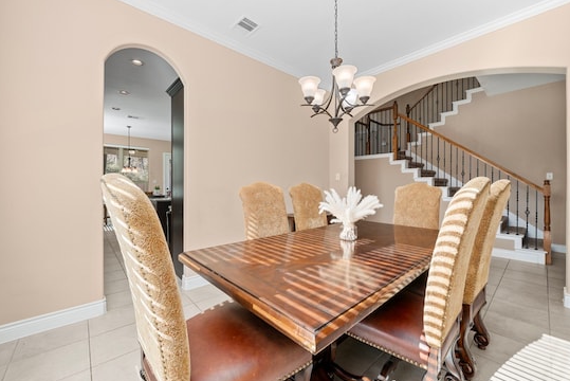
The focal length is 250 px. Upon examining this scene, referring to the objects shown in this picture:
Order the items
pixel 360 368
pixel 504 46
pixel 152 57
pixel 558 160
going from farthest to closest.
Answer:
pixel 558 160
pixel 152 57
pixel 504 46
pixel 360 368

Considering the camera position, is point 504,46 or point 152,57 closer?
point 504,46

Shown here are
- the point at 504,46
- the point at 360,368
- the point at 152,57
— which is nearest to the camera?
the point at 360,368

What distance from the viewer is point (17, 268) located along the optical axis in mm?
1963

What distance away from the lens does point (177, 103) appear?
3.08 metres

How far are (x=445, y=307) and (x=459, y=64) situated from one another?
10.3 ft

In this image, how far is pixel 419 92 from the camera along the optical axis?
6651 millimetres

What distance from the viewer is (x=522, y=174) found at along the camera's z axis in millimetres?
4617

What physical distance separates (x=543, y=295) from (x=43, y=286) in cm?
458

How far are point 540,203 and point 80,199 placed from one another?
6638 mm

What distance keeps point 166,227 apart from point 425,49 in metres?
4.33

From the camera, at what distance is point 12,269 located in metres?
1.94

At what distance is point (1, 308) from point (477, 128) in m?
7.25

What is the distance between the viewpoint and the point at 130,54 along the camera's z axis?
3.30 metres

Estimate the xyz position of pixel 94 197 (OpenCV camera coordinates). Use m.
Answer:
(-1.65, 0.06, 2.27)

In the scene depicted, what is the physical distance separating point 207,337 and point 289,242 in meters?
0.84

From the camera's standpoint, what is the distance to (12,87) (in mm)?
1942

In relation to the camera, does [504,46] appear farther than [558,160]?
No

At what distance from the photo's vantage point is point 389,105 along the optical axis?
22.3 feet

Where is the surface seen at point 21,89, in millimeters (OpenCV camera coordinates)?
(-1972, -759, 1976)

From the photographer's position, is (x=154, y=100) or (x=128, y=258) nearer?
(x=128, y=258)

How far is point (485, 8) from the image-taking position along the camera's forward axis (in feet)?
8.13

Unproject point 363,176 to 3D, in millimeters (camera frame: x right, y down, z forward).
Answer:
(1836, -332, 5863)
